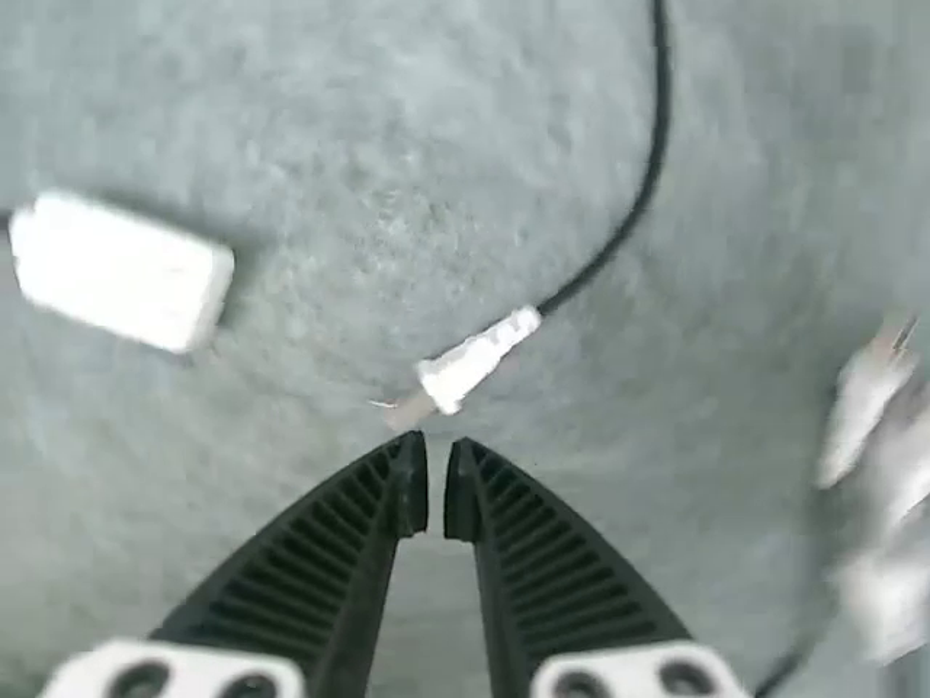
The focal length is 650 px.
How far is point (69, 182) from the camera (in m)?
0.19
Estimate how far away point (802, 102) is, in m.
0.20
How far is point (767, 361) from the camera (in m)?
0.22
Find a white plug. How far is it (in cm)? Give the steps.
Pixel: (127, 275)
Endpoints: (95, 327), (133, 213)
Size in the image = √((133 - 95)² + (327 - 213)²) = 120 px
Actual size ≈ 3.2 cm
Depth = focal length × actual size / size in the image = 650 × 3.2 / 120 = 17.3 cm
